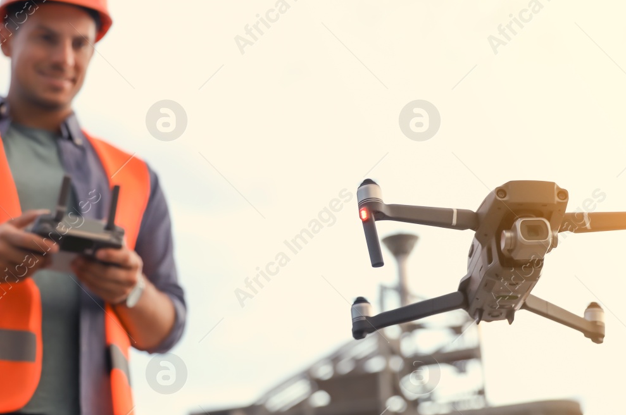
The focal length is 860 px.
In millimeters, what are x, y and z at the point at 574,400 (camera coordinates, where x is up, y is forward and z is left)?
(-6657, 29540, -8992)

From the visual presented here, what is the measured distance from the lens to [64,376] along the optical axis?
1.49 m

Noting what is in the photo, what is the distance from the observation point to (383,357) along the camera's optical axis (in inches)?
1186

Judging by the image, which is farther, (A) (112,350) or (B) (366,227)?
(B) (366,227)

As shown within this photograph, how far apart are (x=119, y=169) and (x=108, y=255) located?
1.40 feet

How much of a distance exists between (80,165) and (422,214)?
0.74 meters

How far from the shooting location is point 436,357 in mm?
27168

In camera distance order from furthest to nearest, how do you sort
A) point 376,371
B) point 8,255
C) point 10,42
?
1. point 376,371
2. point 10,42
3. point 8,255

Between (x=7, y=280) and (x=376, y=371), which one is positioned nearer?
(x=7, y=280)

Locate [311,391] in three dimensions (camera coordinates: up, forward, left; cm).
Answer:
(-671, 3101, 7)

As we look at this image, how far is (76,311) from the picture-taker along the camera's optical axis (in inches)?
61.6

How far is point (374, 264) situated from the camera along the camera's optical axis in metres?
1.84

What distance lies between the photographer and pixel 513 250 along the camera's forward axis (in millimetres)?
1802

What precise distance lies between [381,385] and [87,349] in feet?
94.6

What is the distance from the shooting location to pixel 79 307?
157cm

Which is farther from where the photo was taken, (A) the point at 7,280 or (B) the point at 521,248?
(B) the point at 521,248

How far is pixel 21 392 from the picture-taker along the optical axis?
4.62 ft

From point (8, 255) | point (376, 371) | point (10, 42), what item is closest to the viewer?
point (8, 255)

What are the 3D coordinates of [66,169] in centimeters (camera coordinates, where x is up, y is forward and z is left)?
(8, 174, 50)

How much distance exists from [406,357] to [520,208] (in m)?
28.9

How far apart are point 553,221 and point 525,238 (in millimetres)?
130

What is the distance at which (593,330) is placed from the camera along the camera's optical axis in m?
2.04

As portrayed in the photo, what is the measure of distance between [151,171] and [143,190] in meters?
0.08
